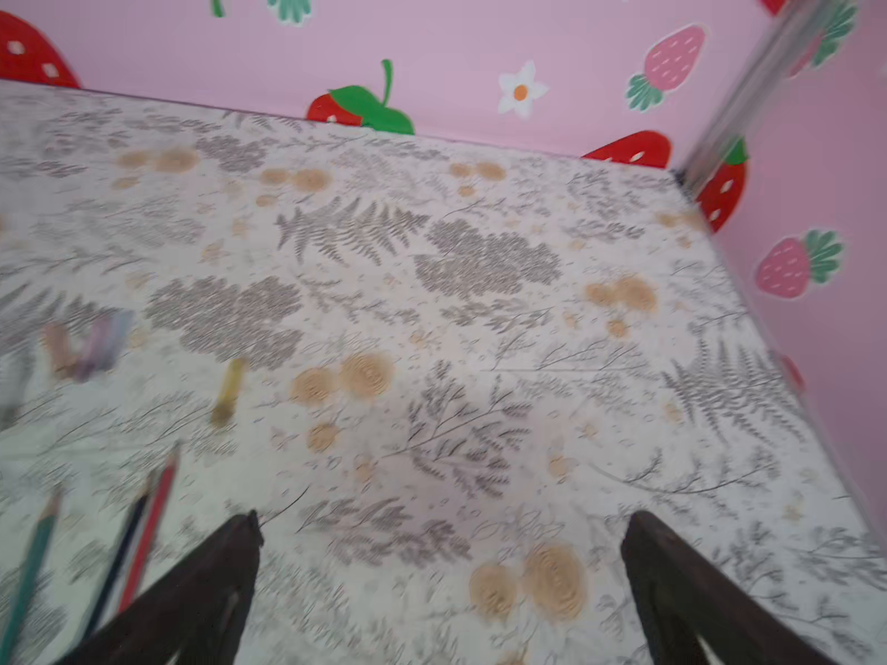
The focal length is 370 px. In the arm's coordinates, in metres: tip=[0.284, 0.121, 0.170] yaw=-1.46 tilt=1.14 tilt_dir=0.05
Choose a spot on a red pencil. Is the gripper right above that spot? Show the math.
Red pencil: at (139, 559)
Where the gripper would land: (404, 600)
Offset right in the image ~ -0.152 m
Offset up in the image ~ 0.015 m
Image right, in the arm's axes = (cos(yaw), sin(yaw)) = (cos(-1.46), sin(-1.46)) = (0.111, -0.994)
Image up, in the arm's axes = (-sin(yaw), cos(yaw)) = (0.994, 0.111)
Move = offset right * image right + offset up * image up = -0.152 * (0.111, -0.994) + 0.015 * (0.994, 0.111) = (-0.002, 0.153) m
Goal = tip + move = (0.284, 0.121) + (-0.002, 0.153) = (0.282, 0.274) m
Distance to move = sqrt((-0.002)**2 + 0.153**2) = 0.153 m
Lined up (within 0.02 m)? 0.153 >= 0.02, so no
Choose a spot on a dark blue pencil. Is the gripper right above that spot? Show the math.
Dark blue pencil: at (136, 511)
Where the gripper would land: (404, 600)
Offset right in the image ~ -0.165 m
Offset up in the image ~ 0.038 m
Image right, in the arm's axes = (cos(yaw), sin(yaw)) = (cos(-1.46), sin(-1.46)) = (0.111, -0.994)
Image up, in the arm's axes = (-sin(yaw), cos(yaw)) = (0.994, 0.111)
Move = offset right * image right + offset up * image up = -0.165 * (0.111, -0.994) + 0.038 * (0.994, 0.111) = (0.019, 0.168) m
Goal = tip + move = (0.284, 0.121) + (0.019, 0.168) = (0.303, 0.289) m
Distance to move = sqrt(0.019**2 + 0.168**2) = 0.169 m
Lined up (within 0.02 m)? 0.169 >= 0.02, so no
